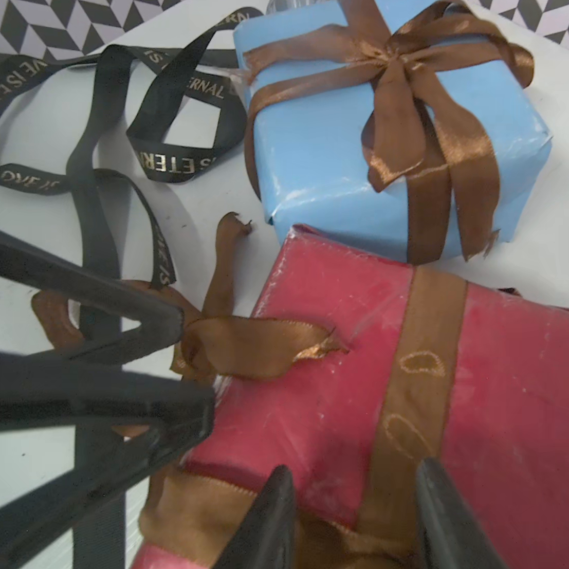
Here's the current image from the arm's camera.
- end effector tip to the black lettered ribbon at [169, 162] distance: 24 centimetres.
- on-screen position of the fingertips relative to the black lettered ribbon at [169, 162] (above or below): Below.
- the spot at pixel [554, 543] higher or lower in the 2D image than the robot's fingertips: Lower.
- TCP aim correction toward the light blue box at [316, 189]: Left: 1 centimetre, then up: 5 centimetres.
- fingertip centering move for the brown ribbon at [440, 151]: Right: 4 centimetres, then up: 7 centimetres.
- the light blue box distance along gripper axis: 9 centimetres.
